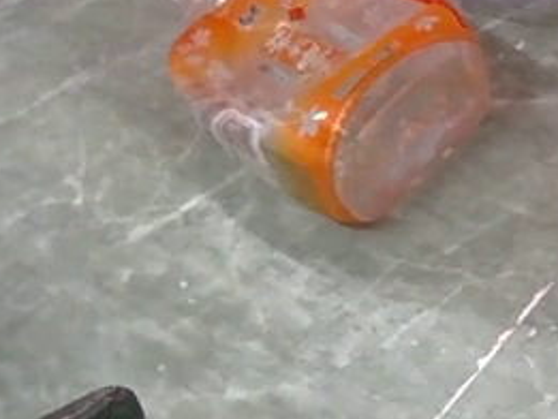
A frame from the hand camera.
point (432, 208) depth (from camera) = 44.0 centimeters.
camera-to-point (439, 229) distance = 43.1 centimeters.
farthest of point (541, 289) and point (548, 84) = Point (548, 84).
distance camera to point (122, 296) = 47.6 centimeters.
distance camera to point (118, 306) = 47.4 centimeters.
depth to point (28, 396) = 46.2 centimeters.
